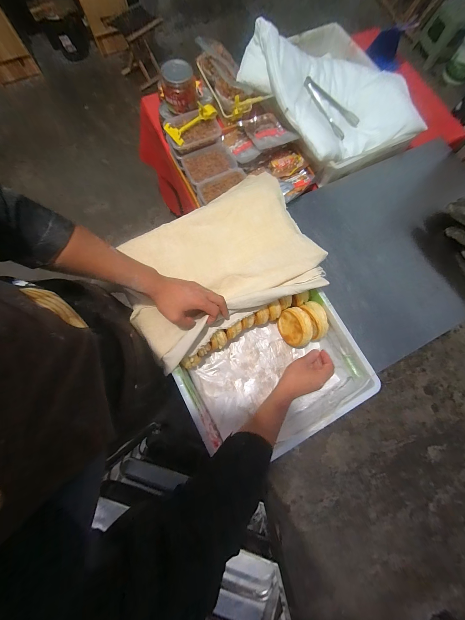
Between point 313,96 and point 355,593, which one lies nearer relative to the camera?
point 313,96

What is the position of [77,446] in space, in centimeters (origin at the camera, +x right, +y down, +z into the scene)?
(-13.9, 12.2, 22.1)

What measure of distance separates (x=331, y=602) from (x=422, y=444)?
96.0cm

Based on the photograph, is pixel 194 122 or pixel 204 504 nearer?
pixel 204 504

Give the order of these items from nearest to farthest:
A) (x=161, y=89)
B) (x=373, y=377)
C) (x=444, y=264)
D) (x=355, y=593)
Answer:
(x=373, y=377) → (x=444, y=264) → (x=161, y=89) → (x=355, y=593)

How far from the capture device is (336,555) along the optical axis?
50.68 inches

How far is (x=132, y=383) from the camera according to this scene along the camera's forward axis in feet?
1.501

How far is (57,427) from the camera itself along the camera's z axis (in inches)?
8.32

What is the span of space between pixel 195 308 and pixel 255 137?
707 mm

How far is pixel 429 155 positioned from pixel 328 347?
2.757 ft

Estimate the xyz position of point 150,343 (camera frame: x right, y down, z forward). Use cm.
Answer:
(-18.3, 7.5, 54.2)

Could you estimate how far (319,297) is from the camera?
2.034ft

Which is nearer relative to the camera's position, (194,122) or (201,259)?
(201,259)

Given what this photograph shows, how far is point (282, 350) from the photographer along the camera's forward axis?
2.201 feet

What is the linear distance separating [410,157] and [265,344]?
0.863m

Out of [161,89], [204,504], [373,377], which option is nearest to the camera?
[204,504]

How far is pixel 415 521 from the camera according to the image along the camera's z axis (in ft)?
4.354

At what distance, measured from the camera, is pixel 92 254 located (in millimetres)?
386

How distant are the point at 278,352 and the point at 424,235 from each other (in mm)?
656

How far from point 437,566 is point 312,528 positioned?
2.473 feet

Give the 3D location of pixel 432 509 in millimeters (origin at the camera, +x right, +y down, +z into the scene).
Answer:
(1114, 1107, 1321)

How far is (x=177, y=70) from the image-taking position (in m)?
0.790

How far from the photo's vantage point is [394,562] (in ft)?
4.483
